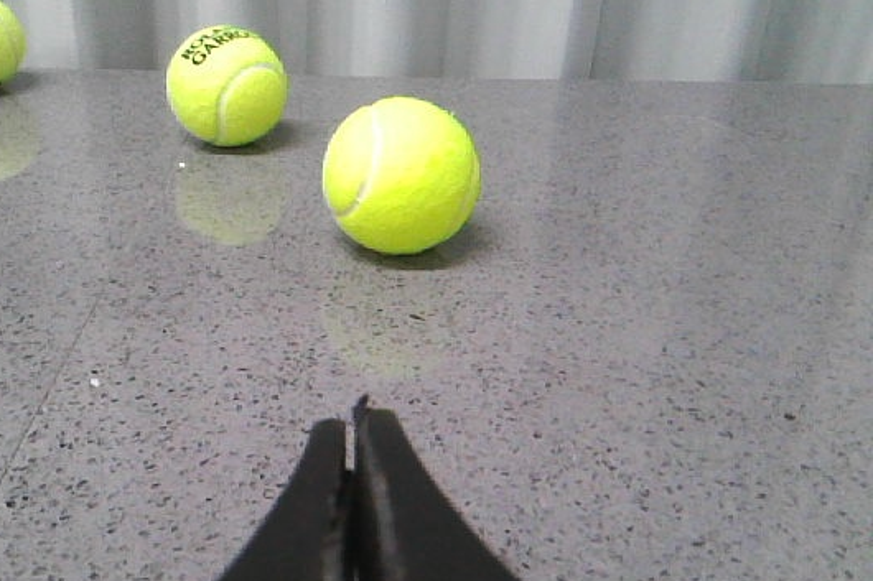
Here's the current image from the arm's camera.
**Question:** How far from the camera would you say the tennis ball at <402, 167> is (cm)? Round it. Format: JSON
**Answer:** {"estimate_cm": 31}

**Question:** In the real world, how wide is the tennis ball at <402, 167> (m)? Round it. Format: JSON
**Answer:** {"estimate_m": 0.06}

